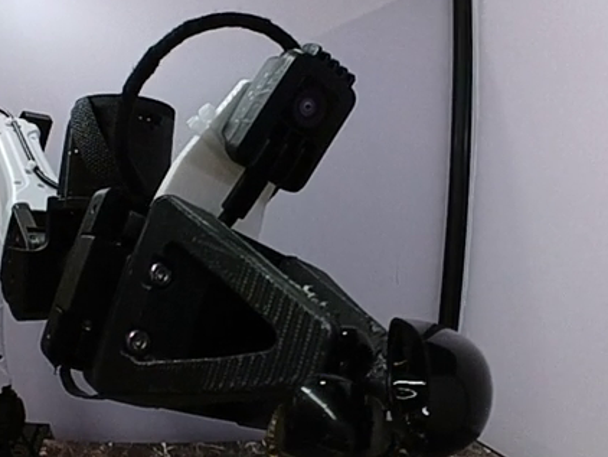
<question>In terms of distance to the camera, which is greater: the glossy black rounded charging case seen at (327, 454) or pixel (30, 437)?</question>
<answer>Probably pixel (30, 437).</answer>
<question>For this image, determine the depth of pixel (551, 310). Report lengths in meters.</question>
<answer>0.692 metres.</answer>
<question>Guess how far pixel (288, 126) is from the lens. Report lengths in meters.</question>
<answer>Maybe 0.184 metres.</answer>
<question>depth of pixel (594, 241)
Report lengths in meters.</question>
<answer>I'd estimate 0.617 metres.</answer>
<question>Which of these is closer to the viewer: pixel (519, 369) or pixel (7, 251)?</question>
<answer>It's pixel (7, 251).</answer>
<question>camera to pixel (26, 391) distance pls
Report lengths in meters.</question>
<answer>About 0.683 metres.</answer>
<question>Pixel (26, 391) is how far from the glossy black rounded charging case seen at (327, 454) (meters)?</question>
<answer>Around 0.796 metres.</answer>
